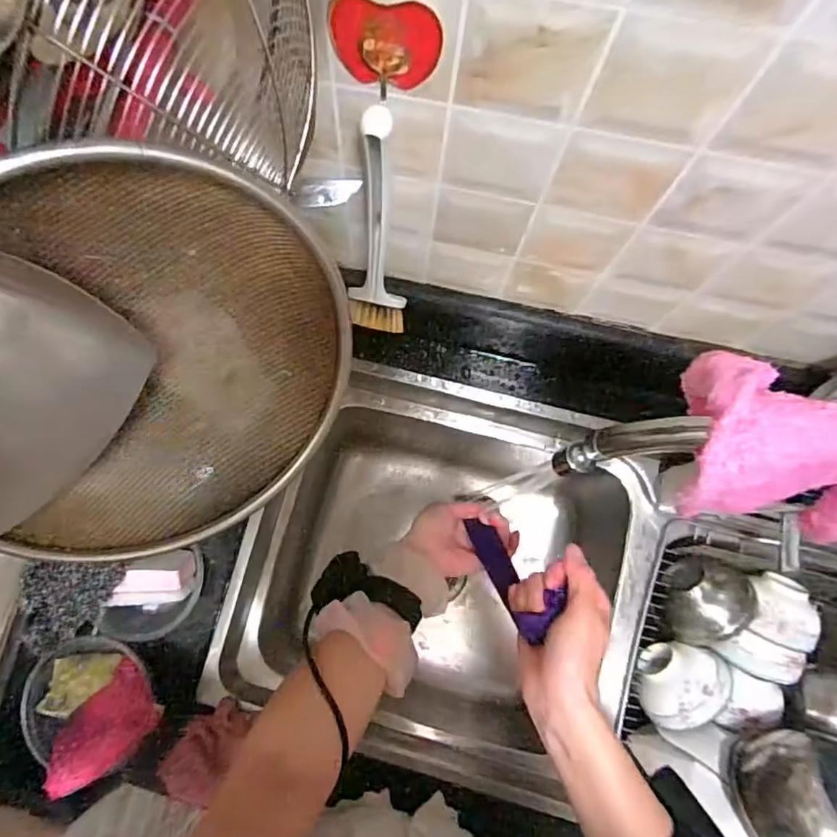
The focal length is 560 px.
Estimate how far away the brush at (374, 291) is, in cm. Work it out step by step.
Opposite edges: (378, 101), (376, 331)
Real size across the line of sight ≈ 17.9 cm
Size in pixels = sqrt((378 - 376)^2 + (331 - 101)^2) = 230 px
Distance = focal length * real size / size in pixels = 560 * 17.9 / 230 = 43.6 cm
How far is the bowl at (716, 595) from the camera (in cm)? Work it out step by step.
Opposite edges: (663, 602), (756, 602)
Real size across the line of sight ≈ 10.9 cm
Size in pixels = 756 - 663 = 93 px
Distance = focal length * real size / size in pixels = 560 * 10.9 / 93 = 65.6 cm
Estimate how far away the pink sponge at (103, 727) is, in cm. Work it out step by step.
Opposite edges: (149, 681), (46, 796)
Real size across the line of sight ≈ 14.9 cm
Size in pixels = sqrt((149 - 46)^2 + (796 - 681)^2) = 154 px
Distance = focal length * real size / size in pixels = 560 * 14.9 / 154 = 54.2 cm
